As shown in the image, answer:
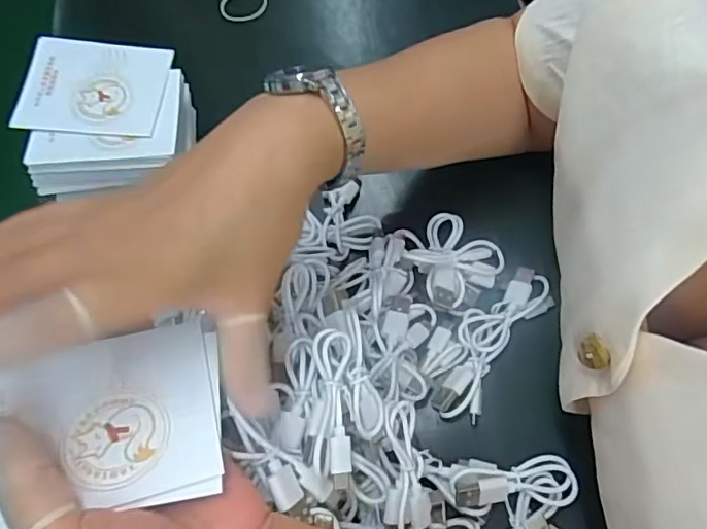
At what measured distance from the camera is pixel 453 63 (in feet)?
1.043

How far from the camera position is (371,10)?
1.582 ft

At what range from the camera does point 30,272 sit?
0.741 ft

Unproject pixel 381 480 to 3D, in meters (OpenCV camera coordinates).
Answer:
(0.015, 0.109, 0.303)

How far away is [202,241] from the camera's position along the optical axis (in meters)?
0.230

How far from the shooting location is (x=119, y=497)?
0.237 m

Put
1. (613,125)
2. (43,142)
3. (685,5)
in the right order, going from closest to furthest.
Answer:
(685,5) < (613,125) < (43,142)

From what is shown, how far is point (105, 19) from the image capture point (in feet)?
1.997

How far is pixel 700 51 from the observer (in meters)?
0.216

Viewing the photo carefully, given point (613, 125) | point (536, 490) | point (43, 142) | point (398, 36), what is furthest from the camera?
point (398, 36)

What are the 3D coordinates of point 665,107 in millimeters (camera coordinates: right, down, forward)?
(132, -67, 234)

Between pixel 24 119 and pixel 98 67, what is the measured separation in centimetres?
5.8

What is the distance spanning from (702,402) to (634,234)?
2.98 inches

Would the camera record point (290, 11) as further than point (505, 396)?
Yes

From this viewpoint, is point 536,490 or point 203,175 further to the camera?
point 536,490

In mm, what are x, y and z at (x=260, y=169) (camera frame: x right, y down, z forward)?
(-37, -39, 239)

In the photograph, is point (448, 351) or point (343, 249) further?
point (343, 249)

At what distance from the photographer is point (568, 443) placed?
339mm

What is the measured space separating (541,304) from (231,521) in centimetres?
22.1

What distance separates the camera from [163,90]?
0.406 m

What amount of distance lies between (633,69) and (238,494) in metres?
0.248

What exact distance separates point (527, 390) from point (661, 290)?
0.489 feet

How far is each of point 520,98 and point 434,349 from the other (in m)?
0.162
